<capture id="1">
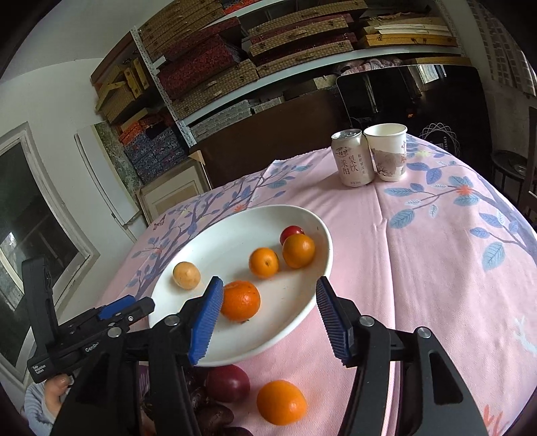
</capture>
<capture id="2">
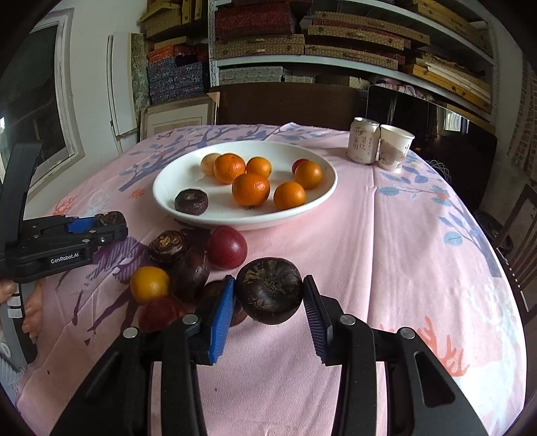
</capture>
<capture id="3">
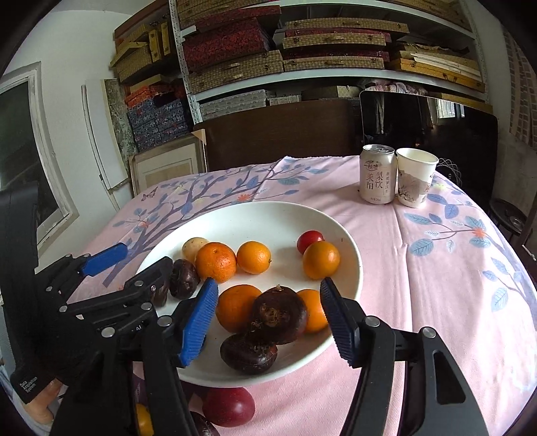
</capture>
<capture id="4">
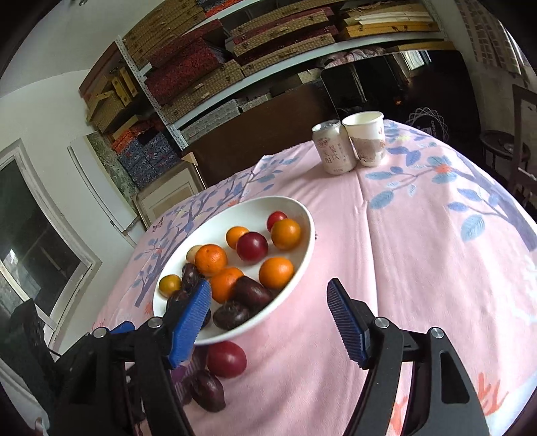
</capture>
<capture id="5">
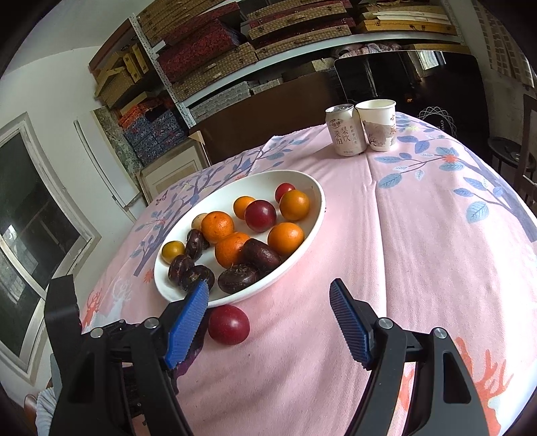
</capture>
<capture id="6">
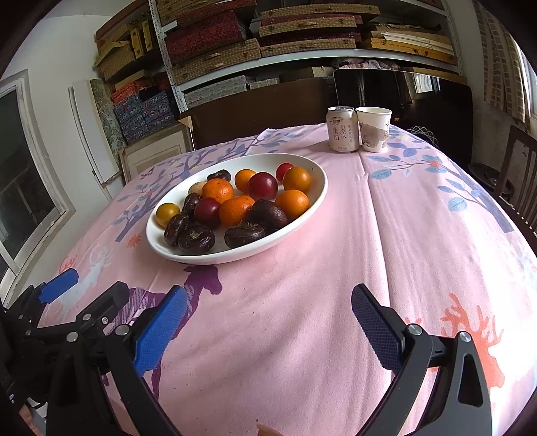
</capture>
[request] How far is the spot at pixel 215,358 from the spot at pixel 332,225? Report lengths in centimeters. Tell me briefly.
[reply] Just about 18.1 cm.
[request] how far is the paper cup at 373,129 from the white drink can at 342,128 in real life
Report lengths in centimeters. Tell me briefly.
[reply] About 6.0 cm apart.
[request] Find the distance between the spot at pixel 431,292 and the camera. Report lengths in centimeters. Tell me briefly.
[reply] 13.1 cm or so.
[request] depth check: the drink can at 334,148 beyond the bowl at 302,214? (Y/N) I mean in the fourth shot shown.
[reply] Y
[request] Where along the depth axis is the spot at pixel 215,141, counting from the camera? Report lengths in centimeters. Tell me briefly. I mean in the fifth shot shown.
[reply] Maybe 114.5 cm.
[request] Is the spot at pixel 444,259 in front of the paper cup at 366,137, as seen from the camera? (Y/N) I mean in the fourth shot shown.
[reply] Y
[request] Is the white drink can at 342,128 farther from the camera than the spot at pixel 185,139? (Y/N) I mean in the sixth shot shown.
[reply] N
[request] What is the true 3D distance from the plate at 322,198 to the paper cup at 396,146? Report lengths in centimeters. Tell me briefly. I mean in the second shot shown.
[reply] Approximately 24.6 cm.
